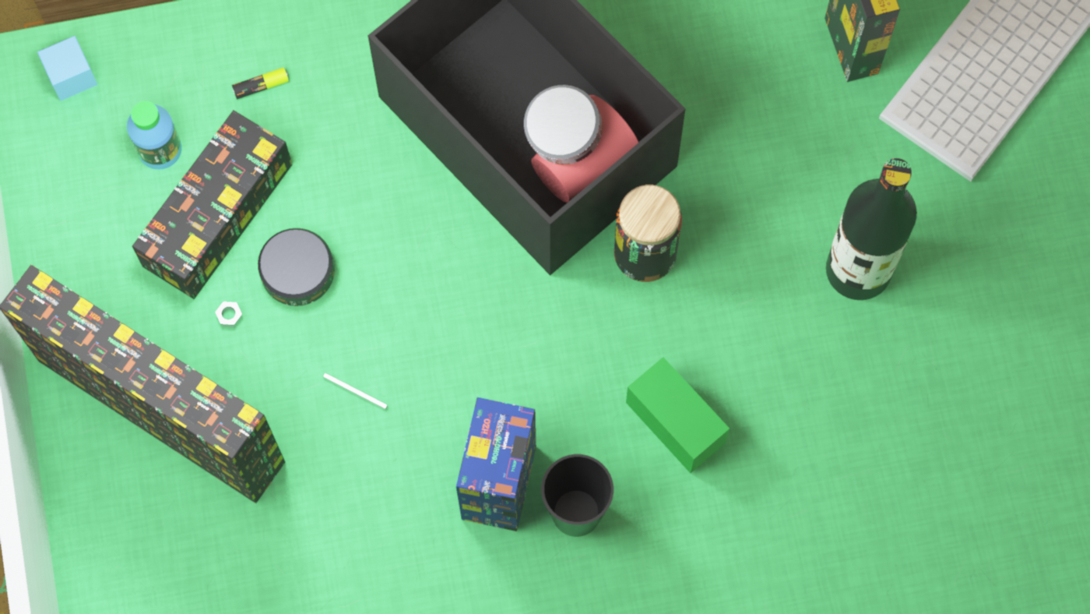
[INFO] range to the keyboard @ column 984, row 77 (meters): 2.7
[INFO] the bottle @ column 873, row 233 camera depth (meters): 2.4
[INFO] the box @ column 861, row 33 camera depth (meters): 2.5
[INFO] camera-to-spot at column 242, row 86 distance (meters): 2.6
